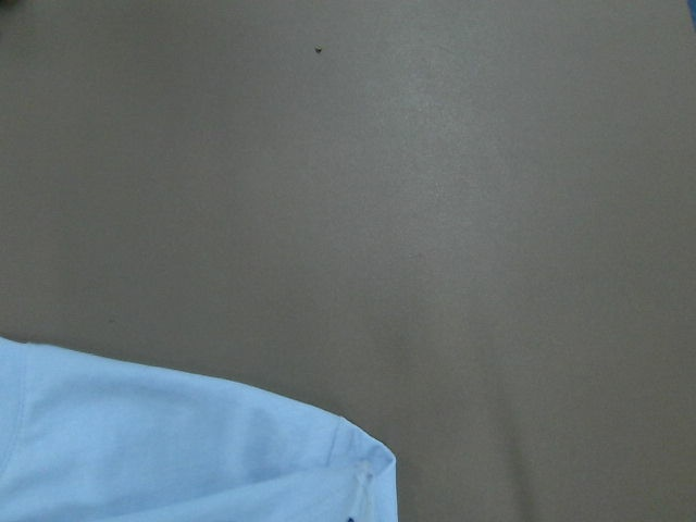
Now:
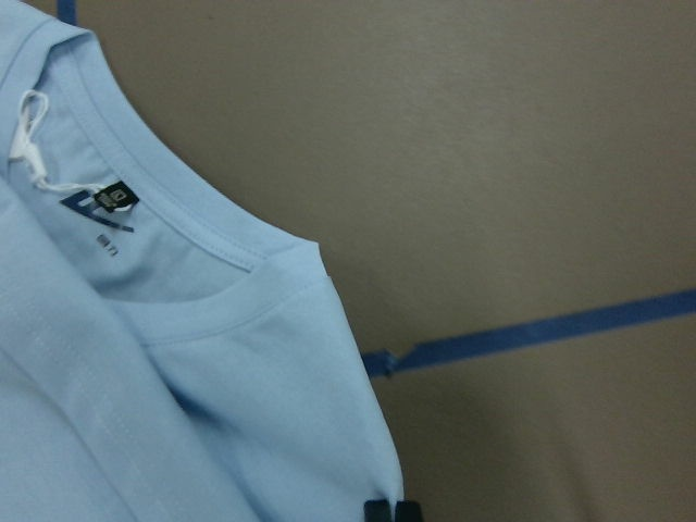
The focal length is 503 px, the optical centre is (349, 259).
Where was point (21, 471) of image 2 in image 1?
out of view
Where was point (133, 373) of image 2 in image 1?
out of view
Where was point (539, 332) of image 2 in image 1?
out of view
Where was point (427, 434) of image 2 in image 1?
out of view
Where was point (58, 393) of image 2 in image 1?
out of view
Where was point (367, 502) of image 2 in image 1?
out of view
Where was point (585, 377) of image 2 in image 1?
out of view
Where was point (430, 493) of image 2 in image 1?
out of view
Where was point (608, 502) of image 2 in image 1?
out of view
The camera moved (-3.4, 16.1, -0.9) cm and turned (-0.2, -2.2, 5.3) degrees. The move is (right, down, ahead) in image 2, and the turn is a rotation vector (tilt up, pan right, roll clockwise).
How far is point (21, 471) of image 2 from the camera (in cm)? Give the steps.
Same point in image 1: out of view, so can't triangulate
Estimated depth ~ 18.3 cm
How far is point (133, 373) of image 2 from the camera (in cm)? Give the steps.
Same point in image 1: out of view, so can't triangulate
Estimated depth ~ 18.8 cm
